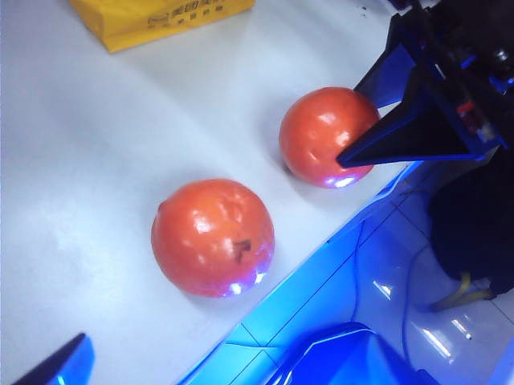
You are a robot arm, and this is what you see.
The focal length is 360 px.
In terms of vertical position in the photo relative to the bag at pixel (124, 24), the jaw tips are further down.
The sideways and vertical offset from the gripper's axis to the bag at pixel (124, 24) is 4.2 inches left and 2.2 inches up.
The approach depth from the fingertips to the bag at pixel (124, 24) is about 10.2 inches.
